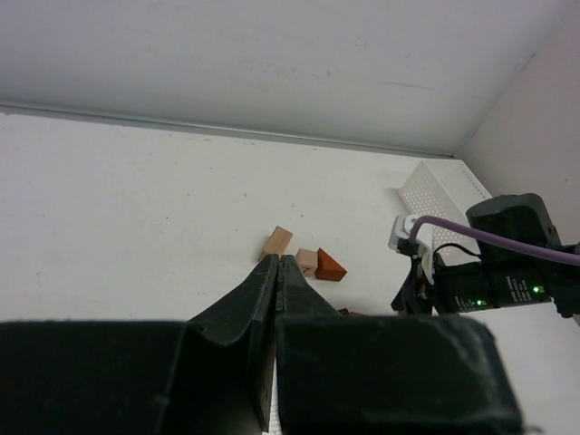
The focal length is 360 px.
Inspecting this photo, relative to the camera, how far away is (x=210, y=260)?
51.5 centimetres

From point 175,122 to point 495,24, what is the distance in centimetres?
71.4

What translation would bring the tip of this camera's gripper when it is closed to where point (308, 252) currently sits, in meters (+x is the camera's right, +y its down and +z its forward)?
(0.031, 0.030, 0.397)

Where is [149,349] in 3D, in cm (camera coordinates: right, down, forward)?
(-1.3, 1.2, 3.2)

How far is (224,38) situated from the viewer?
641mm

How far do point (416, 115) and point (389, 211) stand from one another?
13.21 inches

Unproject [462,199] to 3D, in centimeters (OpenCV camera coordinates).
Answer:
(41.4, -5.5, 85.7)

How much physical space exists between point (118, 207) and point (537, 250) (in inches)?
20.58

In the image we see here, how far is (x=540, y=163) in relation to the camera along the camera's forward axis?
2.737ft

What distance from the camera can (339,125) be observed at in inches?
34.08

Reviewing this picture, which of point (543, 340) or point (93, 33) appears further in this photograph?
point (543, 340)

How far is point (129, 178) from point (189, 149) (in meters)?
0.13

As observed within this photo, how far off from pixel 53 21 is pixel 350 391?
731 millimetres

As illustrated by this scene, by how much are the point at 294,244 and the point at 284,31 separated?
15.77 inches

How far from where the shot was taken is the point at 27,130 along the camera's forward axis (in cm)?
56.3

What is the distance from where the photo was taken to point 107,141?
599mm

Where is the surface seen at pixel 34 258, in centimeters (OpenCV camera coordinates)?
(-32.2, 4.6, 43.8)

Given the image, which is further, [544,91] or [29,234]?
[544,91]

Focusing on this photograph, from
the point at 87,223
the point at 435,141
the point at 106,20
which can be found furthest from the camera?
the point at 435,141

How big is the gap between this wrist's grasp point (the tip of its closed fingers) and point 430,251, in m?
0.29

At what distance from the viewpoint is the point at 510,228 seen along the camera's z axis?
0.34 m

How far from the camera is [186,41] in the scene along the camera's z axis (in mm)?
627

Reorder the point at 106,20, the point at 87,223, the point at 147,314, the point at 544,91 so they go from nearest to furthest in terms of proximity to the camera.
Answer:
1. the point at 147,314
2. the point at 87,223
3. the point at 106,20
4. the point at 544,91

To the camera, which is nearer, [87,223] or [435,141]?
[87,223]

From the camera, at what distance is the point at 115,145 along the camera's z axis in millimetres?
600

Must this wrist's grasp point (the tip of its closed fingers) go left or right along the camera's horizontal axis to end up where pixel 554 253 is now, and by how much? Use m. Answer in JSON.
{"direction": "right", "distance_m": 0.233}

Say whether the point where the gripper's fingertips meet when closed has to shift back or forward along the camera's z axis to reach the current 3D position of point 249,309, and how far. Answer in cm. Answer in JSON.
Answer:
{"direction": "back", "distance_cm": 6.3}
